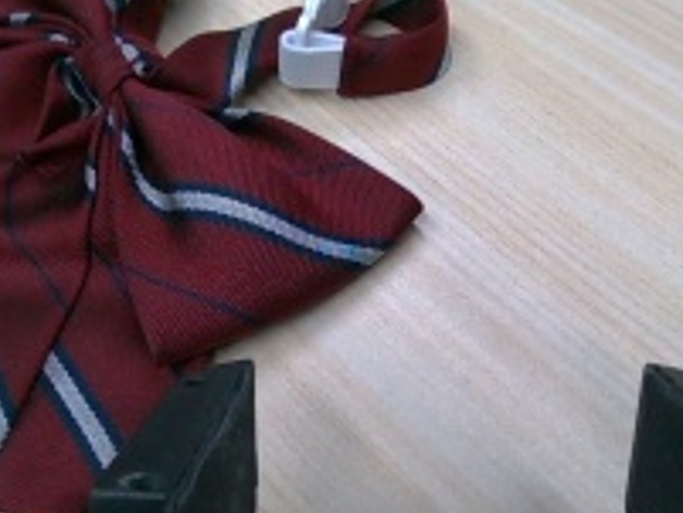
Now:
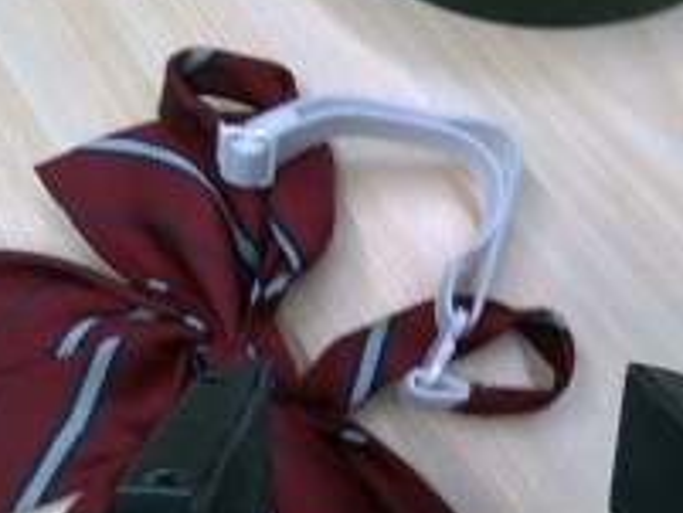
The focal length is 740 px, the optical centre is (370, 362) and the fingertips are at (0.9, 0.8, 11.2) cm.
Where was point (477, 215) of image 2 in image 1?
out of view
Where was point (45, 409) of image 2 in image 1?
out of view
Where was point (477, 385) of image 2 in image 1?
[350, 34]
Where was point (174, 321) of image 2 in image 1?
[40, 41]
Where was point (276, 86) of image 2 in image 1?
out of view
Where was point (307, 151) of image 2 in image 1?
out of view
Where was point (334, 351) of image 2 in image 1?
[203, 44]
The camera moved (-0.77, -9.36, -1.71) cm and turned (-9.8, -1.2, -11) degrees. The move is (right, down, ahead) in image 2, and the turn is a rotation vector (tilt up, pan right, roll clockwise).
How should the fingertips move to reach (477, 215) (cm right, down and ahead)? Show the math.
Same point in image 1: out of view, so can't triangulate
Depth by eye: about 17.6 cm
Right of the camera = (x - centre x) * depth / focal length = (477 - 370) * 17.6 / 740 = 2.5 cm
Down from the camera = (y - centre y) * depth / focal length = (215 - 362) * 17.6 / 740 = -3.5 cm
Offset = (right, down, depth) - fingertips = (2.5, -3.5, 17.6) - (0.9, 0.8, 11.2) = (1.6, -4.3, 6.4) cm
Is that point where the fingertips would close? no
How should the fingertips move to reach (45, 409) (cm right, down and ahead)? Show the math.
Same point in image 1: out of view, so can't triangulate
Depth by eye: about 15.7 cm
Right of the camera = (x - centre x) * depth / focal length = (45 - 370) * 15.7 / 740 = -6.9 cm
Down from the camera = (y - centre y) * depth / focal length = (409 - 362) * 15.7 / 740 = 1.0 cm
Offset = (right, down, depth) - fingertips = (-6.9, 1.0, 15.7) - (0.9, 0.8, 11.2) = (-7.8, 0.2, 4.5) cm
Is that point where the fingertips would close? no
